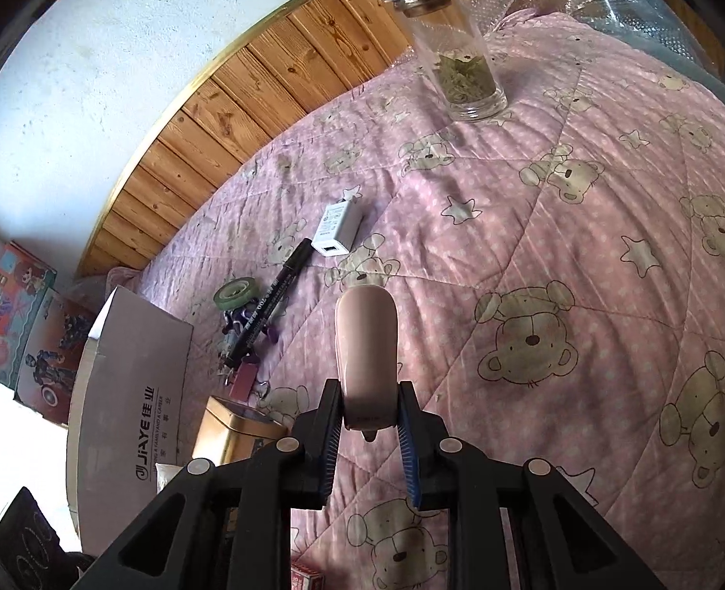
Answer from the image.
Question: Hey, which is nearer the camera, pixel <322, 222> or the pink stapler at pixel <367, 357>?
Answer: The pink stapler at pixel <367, 357>.

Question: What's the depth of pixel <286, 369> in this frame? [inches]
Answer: 8.4 inches.

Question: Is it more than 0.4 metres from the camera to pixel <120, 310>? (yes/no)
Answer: No.

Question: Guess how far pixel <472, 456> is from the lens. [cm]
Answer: 6.9 centimetres.

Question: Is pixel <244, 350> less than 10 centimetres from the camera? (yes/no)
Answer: No.

